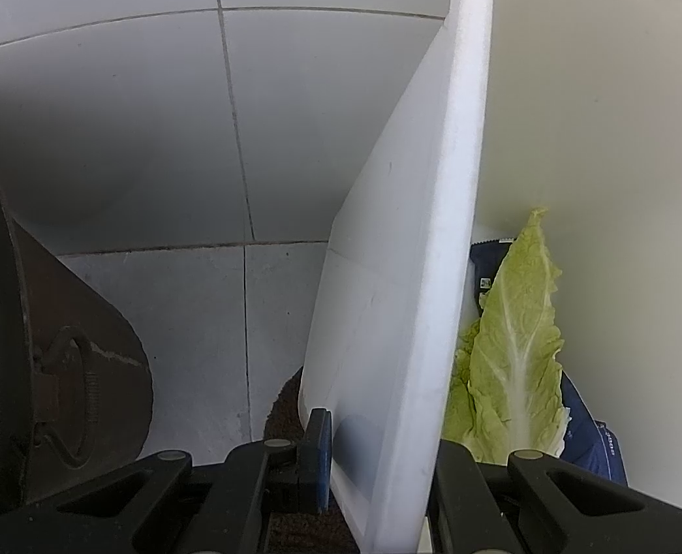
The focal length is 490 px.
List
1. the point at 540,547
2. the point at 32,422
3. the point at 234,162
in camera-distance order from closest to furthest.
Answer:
the point at 540,547
the point at 32,422
the point at 234,162

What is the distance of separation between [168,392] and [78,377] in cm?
20.6

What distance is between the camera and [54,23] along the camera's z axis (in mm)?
139

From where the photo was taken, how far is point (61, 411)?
0.527 feet

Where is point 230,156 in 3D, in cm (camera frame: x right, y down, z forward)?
(-6.2, -6.8, 25.7)

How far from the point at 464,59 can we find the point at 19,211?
324mm

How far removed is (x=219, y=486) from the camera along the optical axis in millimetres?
76

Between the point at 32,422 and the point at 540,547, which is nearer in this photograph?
the point at 540,547

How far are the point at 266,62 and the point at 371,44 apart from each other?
4.4 cm

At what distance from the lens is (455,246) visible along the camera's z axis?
0.079m

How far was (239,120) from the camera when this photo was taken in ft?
0.733

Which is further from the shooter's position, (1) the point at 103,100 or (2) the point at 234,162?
(2) the point at 234,162

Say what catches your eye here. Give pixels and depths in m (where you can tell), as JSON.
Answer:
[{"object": "tiled floor", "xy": [196, 290], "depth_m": 0.392}, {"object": "dark blue wrapper", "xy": [590, 434]}, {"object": "white plastic bin", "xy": [466, 192], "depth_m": 0.079}, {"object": "pale green cabbage leaf", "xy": [515, 349]}]

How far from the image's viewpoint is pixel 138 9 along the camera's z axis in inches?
5.66

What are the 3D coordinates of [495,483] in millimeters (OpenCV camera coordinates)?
(30, 39, 82)

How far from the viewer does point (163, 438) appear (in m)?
0.377

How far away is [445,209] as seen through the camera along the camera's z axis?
0.079m

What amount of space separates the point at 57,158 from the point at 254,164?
118 millimetres
